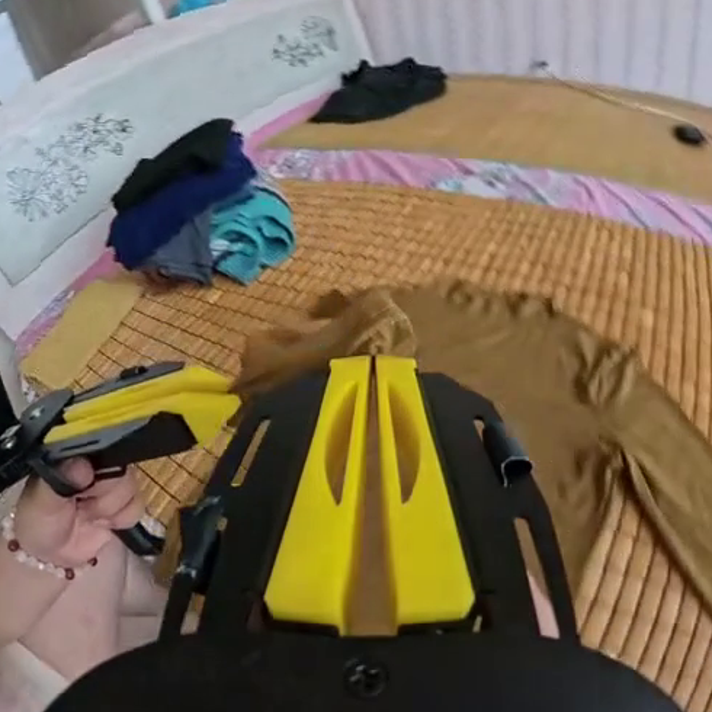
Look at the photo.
Query: distance from camera to the point at (124, 96)?
Result: approx. 929 mm
Query: The point at (548, 297) closer than 1000 mm to the lens? True or false?
Result: true
Query: From where this photo was taken, how far away is the point at (709, 225)?
Result: approx. 600 mm
Query: Judging by depth only, is the point at (233, 669) nearer to the viewer than the point at (606, 124)? True or false?
Result: true
Query: I'm wondering how far the point at (124, 96) is from the point at (606, 124).
Result: approx. 1406 mm
